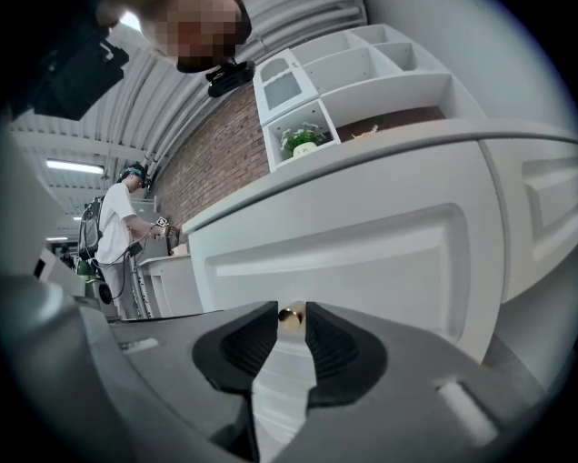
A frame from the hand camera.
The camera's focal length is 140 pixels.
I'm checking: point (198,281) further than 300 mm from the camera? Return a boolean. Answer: False
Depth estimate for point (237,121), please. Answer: 1070 mm.
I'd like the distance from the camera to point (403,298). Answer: 74 mm.
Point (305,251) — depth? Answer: 119 mm.
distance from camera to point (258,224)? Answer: 126 mm.
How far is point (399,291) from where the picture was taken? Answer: 75 mm.
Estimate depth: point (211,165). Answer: 1216 mm.
